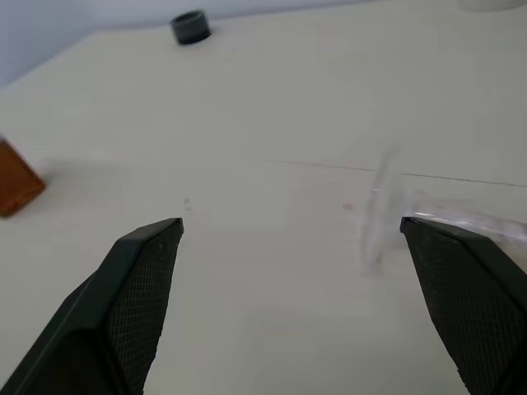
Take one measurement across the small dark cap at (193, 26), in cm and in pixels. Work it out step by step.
Real size ≈ 5.7 cm
Edge pixels: (174, 33), (207, 22)
Apparent size = √((207 − 174)² + (33 − 22)²) = 35 px
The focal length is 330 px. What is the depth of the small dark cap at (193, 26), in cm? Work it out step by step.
Depth = focal length × real size / apparent size = 330 × 5.7 / 35 = 53.7 cm
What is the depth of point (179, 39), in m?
0.532
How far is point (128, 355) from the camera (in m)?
0.063
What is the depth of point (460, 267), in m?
0.072
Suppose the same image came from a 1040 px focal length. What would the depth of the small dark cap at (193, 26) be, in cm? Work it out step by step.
Depth = focal length × real size / apparent size = 1040 × 5.7 / 35 = 169.4 cm
